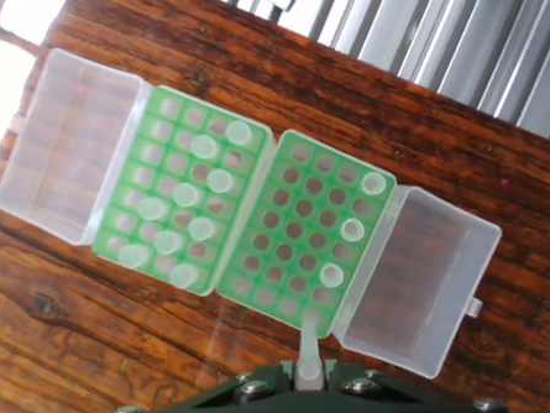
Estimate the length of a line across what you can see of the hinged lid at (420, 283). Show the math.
True size ≈ 14.9 cm
Edge pixels: (385, 360), (455, 207)
Apparent size = √((455 - 385)² + (360 - 207)²) = 168 px
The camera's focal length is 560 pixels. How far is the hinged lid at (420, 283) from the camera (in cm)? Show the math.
Depth = focal length × true size / apparent size = 560 × 14.9 / 168 = 49.7 cm
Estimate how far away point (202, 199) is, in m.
0.369
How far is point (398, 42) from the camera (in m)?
0.508
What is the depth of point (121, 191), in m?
0.374
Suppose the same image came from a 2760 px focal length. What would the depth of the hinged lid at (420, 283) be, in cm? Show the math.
Depth = focal length × true size / apparent size = 2760 × 14.9 / 168 = 244.8 cm
